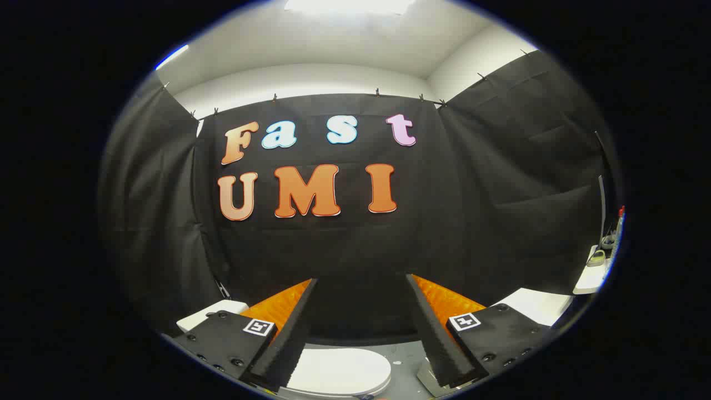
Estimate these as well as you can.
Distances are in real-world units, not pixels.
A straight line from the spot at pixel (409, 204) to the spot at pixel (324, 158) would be sixty-three centimetres long.
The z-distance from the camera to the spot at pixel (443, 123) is one hundred thirty-three centimetres.
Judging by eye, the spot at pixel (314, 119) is one hundred sixteen centimetres from the camera.
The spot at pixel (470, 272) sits one hundred one centimetres from the camera.
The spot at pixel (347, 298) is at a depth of ninety-nine centimetres.
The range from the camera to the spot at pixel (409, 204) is one hundred eleven centimetres.
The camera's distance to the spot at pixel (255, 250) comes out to ninety-eight centimetres.
